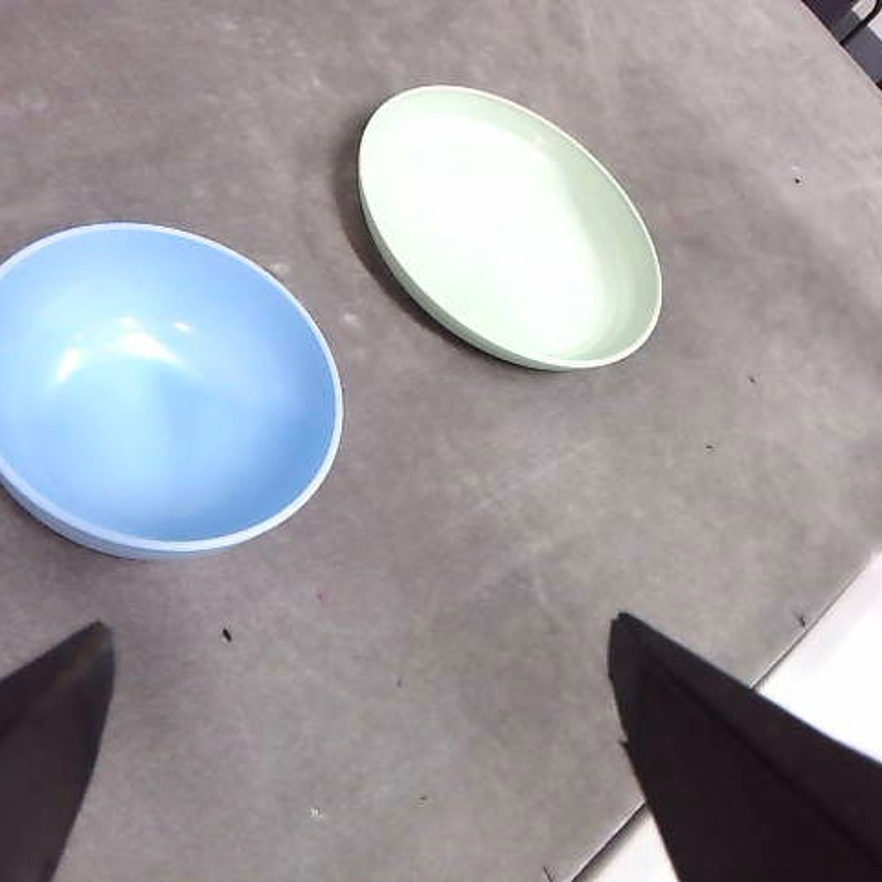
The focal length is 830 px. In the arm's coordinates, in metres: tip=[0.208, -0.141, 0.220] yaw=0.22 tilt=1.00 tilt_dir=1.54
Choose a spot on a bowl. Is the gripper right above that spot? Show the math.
Bowl: at (147, 384)
Going straight down, the gripper lands at: (156, 851)
Error right in the image ~ -0.030 m
Error up in the image ~ 0.171 m
Image right, in the arm's axes = (cos(yaw), sin(yaw)) = (cos(0.22), sin(0.22)) = (0.976, 0.218)
Image up, in the arm's axes = (-sin(yaw), cos(yaw)) = (-0.218, 0.976)
Move = error right * image right + error up * image up = -0.030 * (0.976, 0.218) + 0.171 * (-0.218, 0.976) = (-0.067, 0.160) m
Goal = tip + move = (0.208, -0.141) + (-0.067, 0.160) = (0.141, 0.019) m
Length of the move = sqrt((-0.067)**2 + 0.160**2) = 0.173 m
Lined up (within 0.02 m)? 0.173 >= 0.02, so no
